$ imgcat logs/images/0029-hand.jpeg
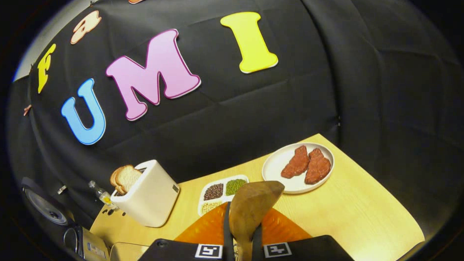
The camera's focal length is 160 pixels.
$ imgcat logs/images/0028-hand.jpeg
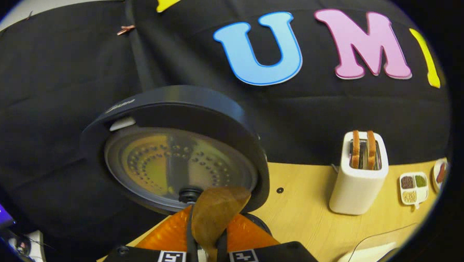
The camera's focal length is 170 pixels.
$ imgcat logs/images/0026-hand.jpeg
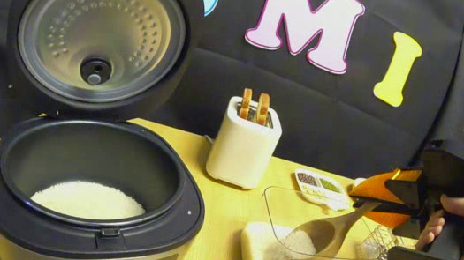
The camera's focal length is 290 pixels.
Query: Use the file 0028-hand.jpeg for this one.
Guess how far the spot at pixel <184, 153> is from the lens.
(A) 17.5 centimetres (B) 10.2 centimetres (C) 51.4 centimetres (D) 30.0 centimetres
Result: A
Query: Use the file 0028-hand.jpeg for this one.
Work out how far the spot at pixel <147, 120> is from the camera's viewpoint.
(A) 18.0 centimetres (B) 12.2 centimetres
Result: B
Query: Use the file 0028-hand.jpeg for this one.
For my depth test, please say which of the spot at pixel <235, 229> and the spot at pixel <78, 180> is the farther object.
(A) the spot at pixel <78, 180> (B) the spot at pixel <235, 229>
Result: A
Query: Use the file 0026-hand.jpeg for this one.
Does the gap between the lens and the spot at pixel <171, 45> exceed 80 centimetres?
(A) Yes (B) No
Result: B
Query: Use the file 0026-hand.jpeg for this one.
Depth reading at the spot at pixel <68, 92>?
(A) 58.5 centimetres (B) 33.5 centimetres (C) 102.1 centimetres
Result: B
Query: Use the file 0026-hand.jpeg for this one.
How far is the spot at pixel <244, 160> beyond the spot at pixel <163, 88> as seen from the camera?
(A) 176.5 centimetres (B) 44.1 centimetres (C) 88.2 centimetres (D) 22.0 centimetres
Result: D
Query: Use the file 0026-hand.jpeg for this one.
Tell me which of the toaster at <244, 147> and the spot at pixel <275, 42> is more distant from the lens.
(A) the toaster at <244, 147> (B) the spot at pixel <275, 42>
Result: B
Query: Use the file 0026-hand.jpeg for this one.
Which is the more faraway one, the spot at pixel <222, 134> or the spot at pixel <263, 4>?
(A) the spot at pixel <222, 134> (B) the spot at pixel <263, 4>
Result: B
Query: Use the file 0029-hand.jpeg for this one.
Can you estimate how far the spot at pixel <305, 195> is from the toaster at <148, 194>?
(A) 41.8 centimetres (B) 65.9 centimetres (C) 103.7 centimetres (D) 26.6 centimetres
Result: A
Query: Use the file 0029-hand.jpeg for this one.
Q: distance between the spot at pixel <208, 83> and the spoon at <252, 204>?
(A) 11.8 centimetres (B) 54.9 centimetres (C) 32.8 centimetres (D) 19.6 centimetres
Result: B
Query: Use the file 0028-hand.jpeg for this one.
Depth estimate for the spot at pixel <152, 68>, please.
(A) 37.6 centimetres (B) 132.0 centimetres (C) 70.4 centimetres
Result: C
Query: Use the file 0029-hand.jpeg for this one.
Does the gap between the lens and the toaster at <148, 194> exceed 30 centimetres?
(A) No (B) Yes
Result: B
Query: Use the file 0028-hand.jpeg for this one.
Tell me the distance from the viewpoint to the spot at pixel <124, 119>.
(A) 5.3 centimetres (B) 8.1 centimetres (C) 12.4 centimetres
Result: C
